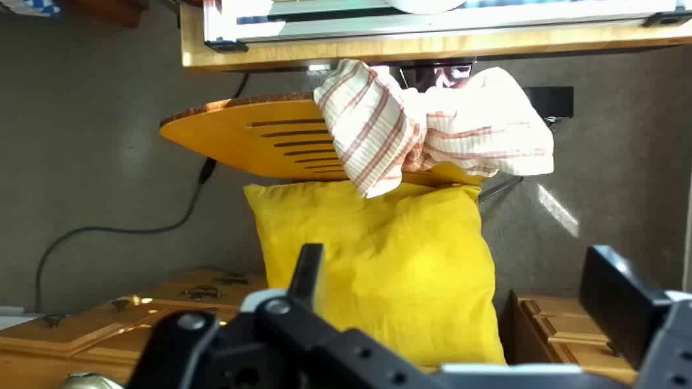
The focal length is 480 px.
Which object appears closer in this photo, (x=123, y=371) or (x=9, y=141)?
(x=123, y=371)

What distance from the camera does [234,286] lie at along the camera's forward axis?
1.152 m

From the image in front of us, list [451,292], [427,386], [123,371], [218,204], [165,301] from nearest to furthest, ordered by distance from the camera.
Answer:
1. [427,386]
2. [123,371]
3. [451,292]
4. [165,301]
5. [218,204]

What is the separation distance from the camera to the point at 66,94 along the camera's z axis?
146.3 cm

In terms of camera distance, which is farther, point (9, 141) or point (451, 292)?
point (9, 141)

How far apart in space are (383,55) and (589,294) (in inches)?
15.03

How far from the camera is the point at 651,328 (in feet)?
0.392

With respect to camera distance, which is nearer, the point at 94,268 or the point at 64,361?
the point at 64,361

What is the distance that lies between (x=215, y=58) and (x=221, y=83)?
894 mm

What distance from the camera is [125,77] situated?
1423 mm

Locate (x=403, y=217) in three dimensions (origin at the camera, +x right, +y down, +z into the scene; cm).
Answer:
(9.5, 3.8, 78.9)

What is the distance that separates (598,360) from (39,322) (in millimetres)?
897

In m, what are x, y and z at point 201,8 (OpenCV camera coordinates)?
(-0.145, -0.187, 0.494)

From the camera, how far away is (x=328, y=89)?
48.5cm

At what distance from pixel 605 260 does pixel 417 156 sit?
0.404 meters

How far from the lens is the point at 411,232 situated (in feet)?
2.542

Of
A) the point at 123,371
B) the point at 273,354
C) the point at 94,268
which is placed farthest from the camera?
the point at 94,268

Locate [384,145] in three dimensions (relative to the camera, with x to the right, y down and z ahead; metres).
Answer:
(0.041, -0.051, 0.506)

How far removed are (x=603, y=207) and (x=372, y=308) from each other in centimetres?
77.2

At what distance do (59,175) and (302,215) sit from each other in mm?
1021

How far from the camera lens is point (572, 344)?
803 millimetres

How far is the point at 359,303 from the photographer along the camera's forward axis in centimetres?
77.0

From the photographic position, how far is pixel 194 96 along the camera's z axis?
1383 millimetres
